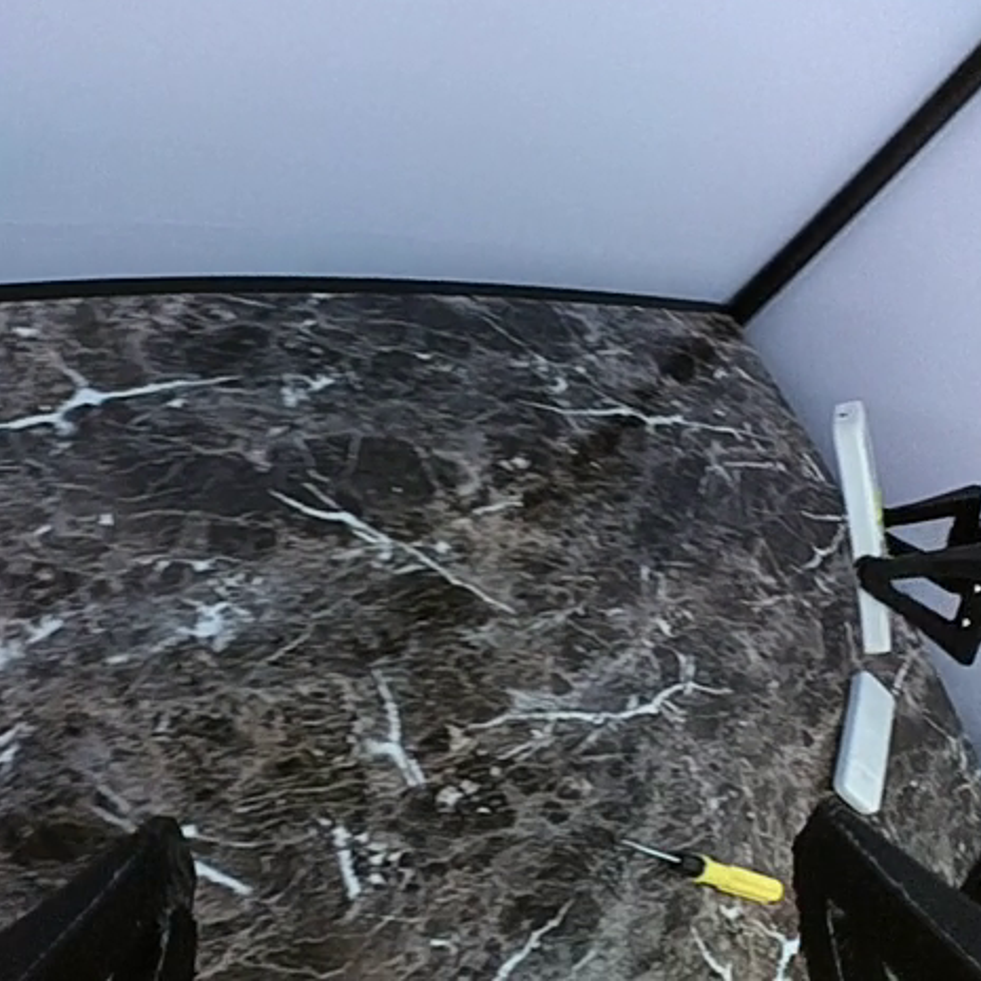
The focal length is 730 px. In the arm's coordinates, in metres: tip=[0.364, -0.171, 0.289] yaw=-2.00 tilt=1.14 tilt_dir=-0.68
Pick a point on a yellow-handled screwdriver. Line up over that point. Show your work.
Yellow-handled screwdriver: pixel (735, 880)
Where the gripper would land: (221, 913)
Gap right in the image ≈ 0.322 m
Gap up in the image ≈ 0.027 m
Image right, in the arm's axes = (cos(yaw), sin(yaw)) = (cos(-2.00), sin(-2.00)) = (-0.416, -0.909)
Image up, in the arm's axes = (-sin(yaw), cos(yaw)) = (0.909, -0.416)
Move = gap right * image right + gap up * image up = 0.322 * (-0.416, -0.909) + 0.027 * (0.909, -0.416) = (-0.109, -0.304) m
Target = tip + move = (0.364, -0.171) + (-0.109, -0.304) = (0.255, -0.475) m
Length of the move = sqrt((-0.109)^2 + (-0.304)^2) = 0.323 m
Lined up before moving (within 0.02 m)? 0.323 >= 0.02, so no
